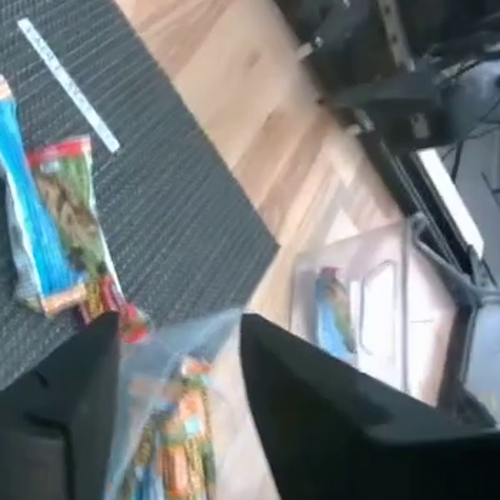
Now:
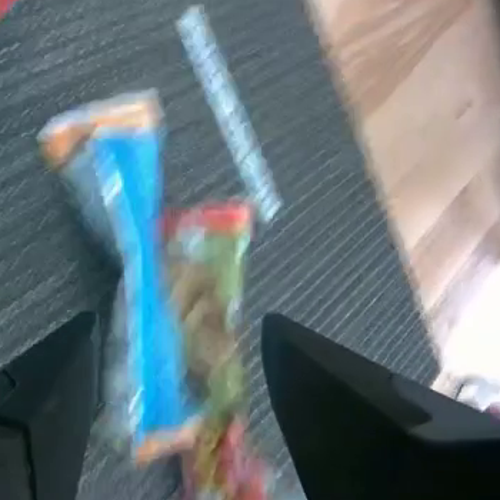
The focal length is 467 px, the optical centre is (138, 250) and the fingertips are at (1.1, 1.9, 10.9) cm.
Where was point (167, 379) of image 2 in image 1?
[54, 257]
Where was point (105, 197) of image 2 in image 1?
out of view
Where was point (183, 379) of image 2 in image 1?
[66, 256]
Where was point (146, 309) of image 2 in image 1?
[29, 207]
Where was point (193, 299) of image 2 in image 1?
[62, 201]
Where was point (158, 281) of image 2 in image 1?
[34, 189]
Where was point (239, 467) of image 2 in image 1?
[118, 307]
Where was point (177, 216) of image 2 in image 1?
[41, 151]
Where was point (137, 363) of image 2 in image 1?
[31, 248]
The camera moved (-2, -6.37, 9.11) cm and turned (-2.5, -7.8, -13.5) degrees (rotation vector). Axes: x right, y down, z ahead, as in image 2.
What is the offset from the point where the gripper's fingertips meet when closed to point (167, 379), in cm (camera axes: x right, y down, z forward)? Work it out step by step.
Same point in image 1: (54, 257)
Lens distortion: small
With the camera's turn undone = (54, 257) rotated by (2.5, 7.8, 13.5) degrees = (121, 225)
Disparity in y = 225 - 379 = -154 px
Pixels from centre = 225 - 250 = -25 px
Depth = (focal length * move down - pixels from centre * move ahead) / disparity = (467 * (-6.37) - (-25) * 9.11) / (-154) = (-2974.79 - (-227.75)) / (-154) = -2747.04 / (-154) = 17.8 cm
Right of the camera = (x - centre x) * depth / focal length = (167 - 138) * 17.8 / 467 = 1.1 cm
Down from the camera = (y - centre y) * depth / focal length = (379 - 250) * 17.8 / 467 = 4.9 cm
From the fingertips = (right, down, depth) - fingertips = (1.1, 4.9, 17.8) - (1.1, 1.9, 10.9) = (0.0, 3.0, 6.9) cm
Would closing now pinch that exact spot? no
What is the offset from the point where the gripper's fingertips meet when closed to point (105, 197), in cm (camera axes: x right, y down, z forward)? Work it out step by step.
Same point in image 1: out of view, so can't triangulate
Depth by eye ≈ 16.2 cm
Right of the camera = (x - centre x) * depth / focal length = (105 - 138) * 16.2 / 467 = -1.1 cm
Down from the camera = (y - centre y) * depth / focal length = (197 - 250) * 16.2 / 467 = -1.8 cm
From the fingertips = (right, down, depth) - fingertips = (-1.1, -1.8, 16.2) - (1.1, 1.9, 10.9) = (-2.2, -3.7, 5.3) cm
Would closing now pinch that exact spot? no
